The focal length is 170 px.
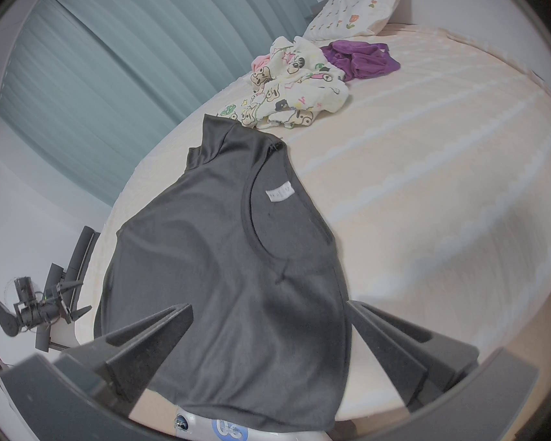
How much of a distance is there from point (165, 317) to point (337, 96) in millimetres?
303

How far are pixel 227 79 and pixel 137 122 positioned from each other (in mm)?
942

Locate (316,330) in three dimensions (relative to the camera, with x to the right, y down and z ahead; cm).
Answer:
(3.0, 7.9, 10.7)

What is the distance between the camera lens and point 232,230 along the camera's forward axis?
200 mm

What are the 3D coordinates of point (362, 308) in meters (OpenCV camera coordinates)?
(0.048, 0.047, 0.080)

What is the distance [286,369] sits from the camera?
10.0cm

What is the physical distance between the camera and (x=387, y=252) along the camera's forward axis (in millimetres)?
115

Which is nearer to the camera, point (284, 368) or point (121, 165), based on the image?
point (284, 368)

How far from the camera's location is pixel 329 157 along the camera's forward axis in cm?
19.0

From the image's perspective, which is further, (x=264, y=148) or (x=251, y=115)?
(x=251, y=115)

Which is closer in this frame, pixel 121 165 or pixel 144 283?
pixel 144 283

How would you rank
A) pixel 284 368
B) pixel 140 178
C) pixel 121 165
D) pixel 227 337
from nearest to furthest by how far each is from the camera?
pixel 284 368 → pixel 227 337 → pixel 140 178 → pixel 121 165

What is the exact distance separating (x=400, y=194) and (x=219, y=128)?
35.6 cm

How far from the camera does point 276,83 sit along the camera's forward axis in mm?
249

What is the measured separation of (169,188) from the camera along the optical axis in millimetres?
370

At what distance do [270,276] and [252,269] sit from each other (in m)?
0.02

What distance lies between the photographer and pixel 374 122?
0.607ft

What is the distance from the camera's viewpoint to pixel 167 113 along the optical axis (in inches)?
46.88

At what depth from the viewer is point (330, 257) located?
0.425ft

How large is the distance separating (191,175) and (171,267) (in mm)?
202

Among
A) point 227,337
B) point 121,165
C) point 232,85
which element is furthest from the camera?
point 121,165

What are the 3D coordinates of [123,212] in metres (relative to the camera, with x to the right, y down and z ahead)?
(-0.705, -0.038, 0.600)

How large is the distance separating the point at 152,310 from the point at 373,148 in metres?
0.37
